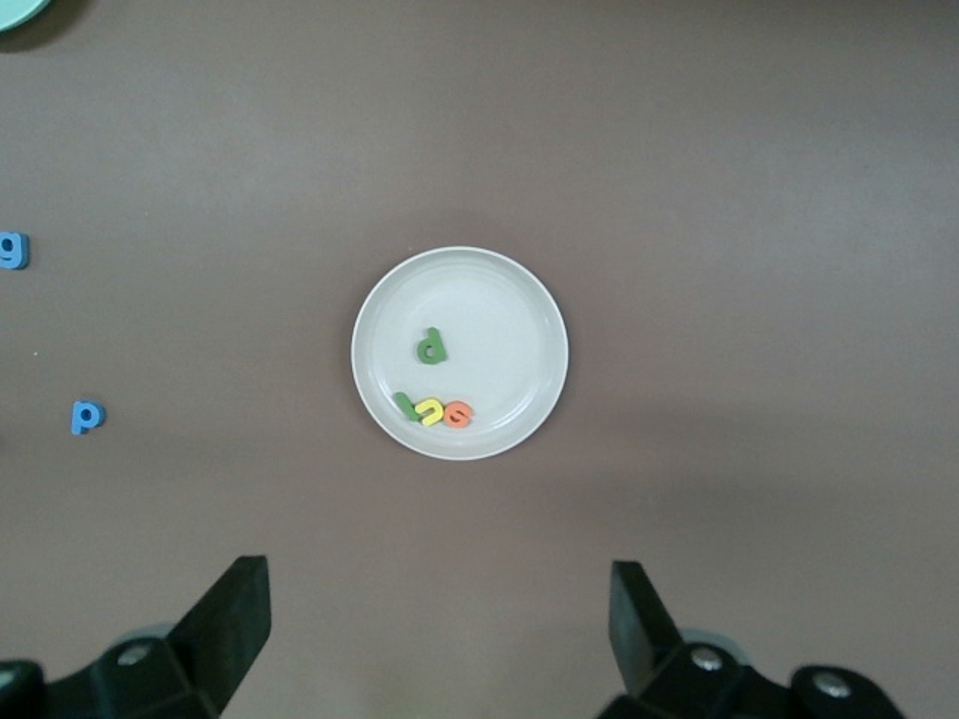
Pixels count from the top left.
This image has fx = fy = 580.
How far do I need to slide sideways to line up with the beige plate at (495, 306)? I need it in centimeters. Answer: Roughly 2.6 cm right for the beige plate at (495, 306).
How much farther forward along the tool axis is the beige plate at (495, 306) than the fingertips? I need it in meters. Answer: Something like 0.389 m.
